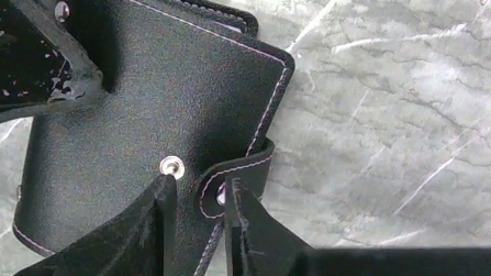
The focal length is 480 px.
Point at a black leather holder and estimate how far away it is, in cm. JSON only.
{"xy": [130, 103], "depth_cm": 16.4}
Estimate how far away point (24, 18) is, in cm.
12.5
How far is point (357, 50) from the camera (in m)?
0.173
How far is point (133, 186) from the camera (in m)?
0.171
